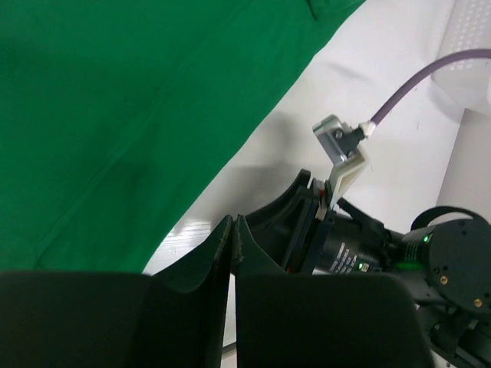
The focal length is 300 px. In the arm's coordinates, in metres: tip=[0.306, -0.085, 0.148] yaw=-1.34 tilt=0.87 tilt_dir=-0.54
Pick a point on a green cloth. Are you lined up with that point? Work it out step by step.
Green cloth: at (130, 99)
Going straight down, the gripper lands at: (137, 169)
Offset right in the image ≈ 0.000 m
Offset up in the image ≈ 0.056 m
Image right, in the arm's axes = (cos(yaw), sin(yaw)) = (cos(-1.34), sin(-1.34)) = (0.229, -0.973)
Image up, in the arm's axes = (-sin(yaw), cos(yaw)) = (0.973, 0.229)
Move = offset right * image right + offset up * image up = 0.000 * (0.229, -0.973) + 0.056 * (0.973, 0.229) = (0.054, 0.013) m
Target = tip + move = (0.306, -0.085) + (0.054, 0.013) = (0.360, -0.072) m
Length of the move = sqrt(0.054^2 + 0.013^2) = 0.056 m
Lined up (within 0.02 m)? 0.056 >= 0.02, so no
